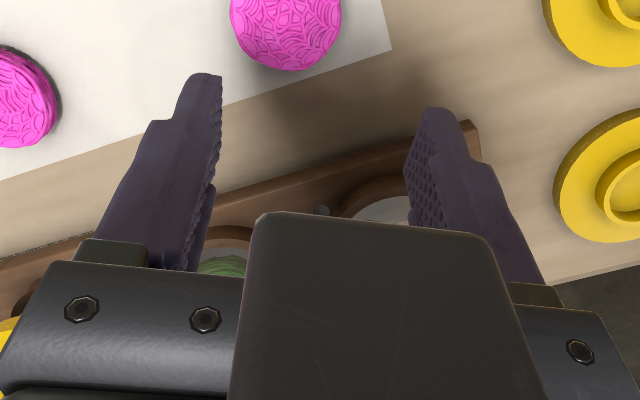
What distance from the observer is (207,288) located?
0.236 ft

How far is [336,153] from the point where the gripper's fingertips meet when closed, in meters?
0.087

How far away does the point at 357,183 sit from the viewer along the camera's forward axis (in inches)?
9.22

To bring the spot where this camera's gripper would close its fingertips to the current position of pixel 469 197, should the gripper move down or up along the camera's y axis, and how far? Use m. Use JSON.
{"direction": "down", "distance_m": 0.025}

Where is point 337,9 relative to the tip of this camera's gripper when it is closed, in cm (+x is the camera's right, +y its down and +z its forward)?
(0.8, -5.5, 3.6)

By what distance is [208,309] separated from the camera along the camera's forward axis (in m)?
0.069

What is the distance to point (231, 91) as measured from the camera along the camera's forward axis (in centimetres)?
22.2

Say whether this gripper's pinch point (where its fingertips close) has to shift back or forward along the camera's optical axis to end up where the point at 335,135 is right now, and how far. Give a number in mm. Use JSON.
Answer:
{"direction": "forward", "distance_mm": 80}

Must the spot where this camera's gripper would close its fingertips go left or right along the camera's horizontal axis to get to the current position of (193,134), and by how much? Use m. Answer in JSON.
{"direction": "left", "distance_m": 0.033}

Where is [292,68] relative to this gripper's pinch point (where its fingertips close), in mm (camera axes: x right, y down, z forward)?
(-12, -33, 46)

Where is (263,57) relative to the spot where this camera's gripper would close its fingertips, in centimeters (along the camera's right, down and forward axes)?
(-2.5, -3.7, 4.4)

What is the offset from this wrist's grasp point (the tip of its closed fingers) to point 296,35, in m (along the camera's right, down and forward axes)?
(-0.010, -0.045, 0.039)

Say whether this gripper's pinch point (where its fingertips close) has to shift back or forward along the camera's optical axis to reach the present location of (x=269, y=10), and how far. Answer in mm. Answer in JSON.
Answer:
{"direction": "forward", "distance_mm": 33}

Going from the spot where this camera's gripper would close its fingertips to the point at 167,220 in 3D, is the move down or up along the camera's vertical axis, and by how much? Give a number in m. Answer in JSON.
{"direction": "down", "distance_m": 0.030}

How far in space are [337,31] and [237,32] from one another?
0.141 feet

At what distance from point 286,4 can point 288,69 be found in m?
0.027

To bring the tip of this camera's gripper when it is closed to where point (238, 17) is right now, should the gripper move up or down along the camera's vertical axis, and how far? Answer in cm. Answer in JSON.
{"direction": "up", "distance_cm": 5.1}

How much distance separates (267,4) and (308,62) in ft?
0.096

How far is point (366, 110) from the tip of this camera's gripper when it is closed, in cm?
8.0

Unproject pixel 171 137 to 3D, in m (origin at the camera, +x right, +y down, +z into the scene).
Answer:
(-0.037, -0.016, 0.114)
